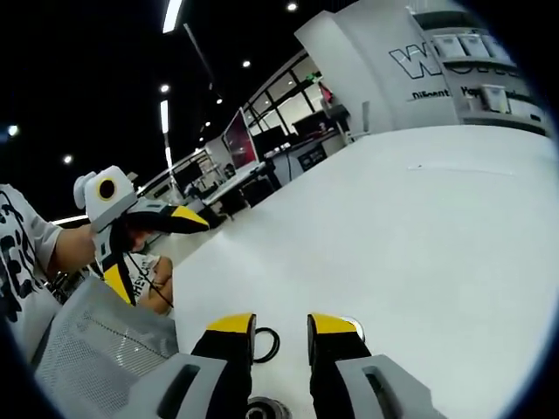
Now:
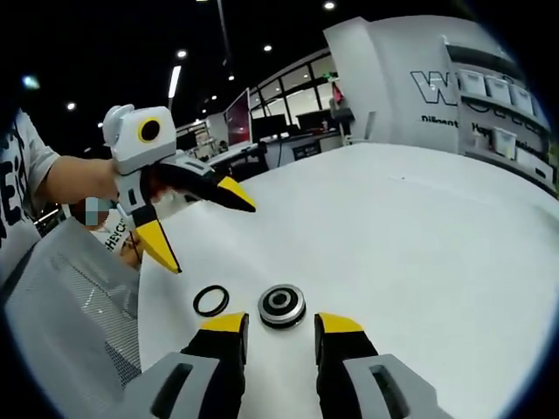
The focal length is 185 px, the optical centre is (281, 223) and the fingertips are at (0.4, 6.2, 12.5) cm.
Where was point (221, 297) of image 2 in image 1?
[272, 338]
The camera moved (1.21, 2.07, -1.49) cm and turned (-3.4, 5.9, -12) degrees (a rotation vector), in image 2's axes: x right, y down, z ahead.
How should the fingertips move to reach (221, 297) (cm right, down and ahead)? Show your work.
Same point in image 1: (272, 338)
Lens distortion: too large to triangulate
Depth by eye ≈ 19.3 cm
Right of the camera ≈ -6.9 cm
Down from the camera ≈ 8.5 cm
From the fingertips = (right, down, depth) - fingertips = (-6.9, 8.5, 19.3) - (0.4, 6.2, 12.5) = (-7.3, 2.3, 6.8) cm
Between the fingers? no
